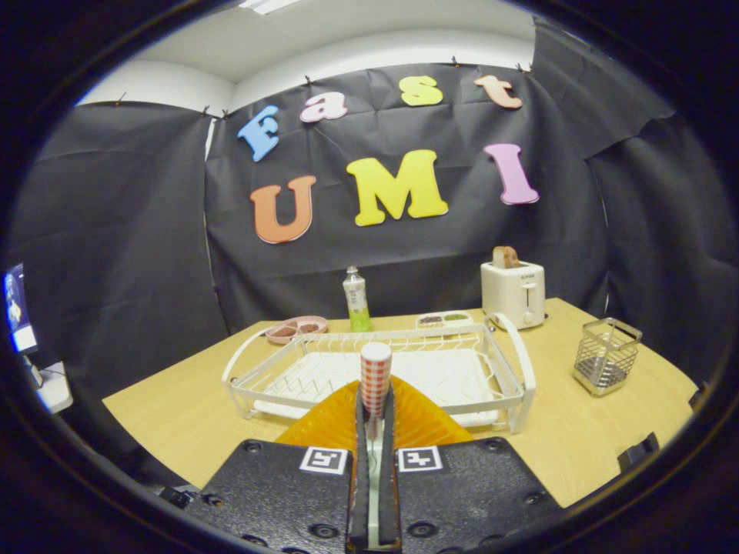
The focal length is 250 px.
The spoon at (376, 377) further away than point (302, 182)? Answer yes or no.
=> no
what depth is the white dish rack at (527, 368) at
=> 20.2 centimetres or so.
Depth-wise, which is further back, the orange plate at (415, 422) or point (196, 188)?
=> Point (196, 188) is the farther one.
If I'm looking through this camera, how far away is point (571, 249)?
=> That's 71.8 centimetres.
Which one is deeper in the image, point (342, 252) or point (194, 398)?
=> Probably point (342, 252).
